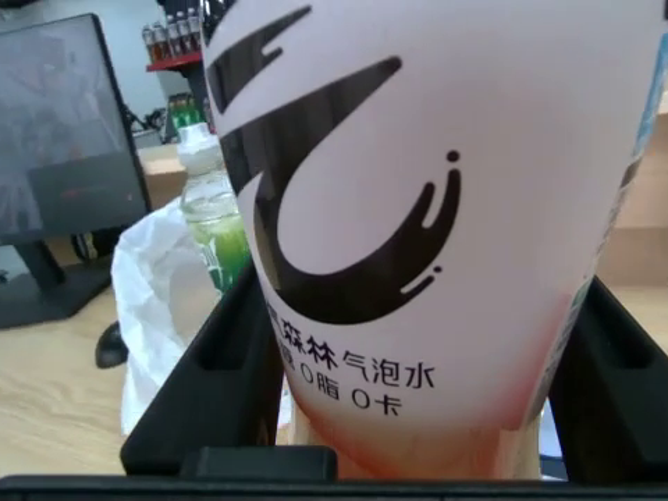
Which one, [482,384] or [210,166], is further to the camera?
[210,166]

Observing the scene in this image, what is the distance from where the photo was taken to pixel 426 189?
0.181ft

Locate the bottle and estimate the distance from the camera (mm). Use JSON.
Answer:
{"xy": [418, 209], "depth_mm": 57}

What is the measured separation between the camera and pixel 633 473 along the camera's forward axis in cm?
6.2

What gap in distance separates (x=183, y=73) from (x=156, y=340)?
216.0cm

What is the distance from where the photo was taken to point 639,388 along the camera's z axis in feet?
0.230

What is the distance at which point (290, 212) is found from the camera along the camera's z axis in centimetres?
6.4

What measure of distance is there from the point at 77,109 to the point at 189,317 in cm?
35.8

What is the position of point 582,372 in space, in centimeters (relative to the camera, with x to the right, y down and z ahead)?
(4.6, 2.3, 8.0)

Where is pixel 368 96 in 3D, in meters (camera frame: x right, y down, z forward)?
(0.004, -0.018, 0.052)

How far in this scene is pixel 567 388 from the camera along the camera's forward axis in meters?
0.087

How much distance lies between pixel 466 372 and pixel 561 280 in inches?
0.78

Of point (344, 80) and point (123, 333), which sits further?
point (123, 333)

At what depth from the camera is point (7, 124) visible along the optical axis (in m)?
0.659

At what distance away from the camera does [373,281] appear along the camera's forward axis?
6.3 cm

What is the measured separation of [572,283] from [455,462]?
3.9cm

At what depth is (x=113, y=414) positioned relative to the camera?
45.0 cm

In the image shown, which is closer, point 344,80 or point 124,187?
point 344,80
